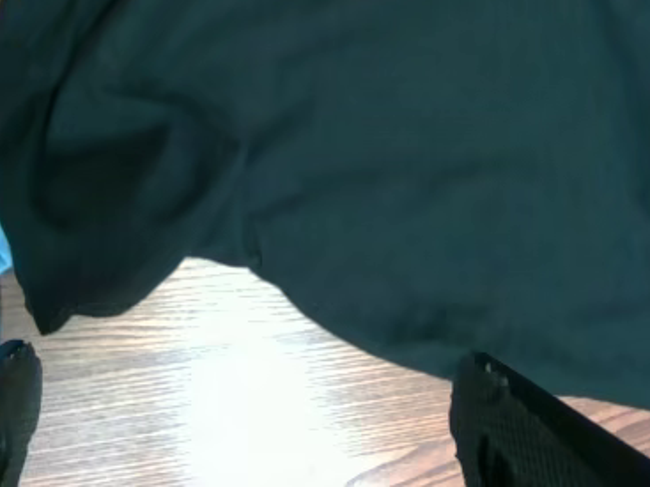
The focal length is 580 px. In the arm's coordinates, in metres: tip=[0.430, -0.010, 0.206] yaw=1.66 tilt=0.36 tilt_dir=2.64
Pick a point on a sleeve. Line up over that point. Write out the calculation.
Sleeve: at (96, 222)
Going straight down, the gripper lands at: (163, 171)
Offset right in the image: about -0.033 m
Offset up in the image: about -0.024 m
Image right, in the arm's axes = (cos(yaw), sin(yaw)) = (cos(1.66), sin(1.66)) = (-0.089, 0.996)
Image up, in the arm's axes = (-sin(yaw), cos(yaw)) = (-0.996, -0.089)
Move = offset right * image right + offset up * image up = -0.033 * (-0.089, 0.996) + (-0.024) * (-0.996, -0.089) = (0.027, -0.031) m
New position = tip + move = (0.430, -0.010) + (0.027, -0.031) = (0.457, -0.041) m
Distance to move = sqrt(0.027^2 + (-0.031)^2) = 0.041 m
Already lined up (within 0.02 m)? 0.041 >= 0.02, so no
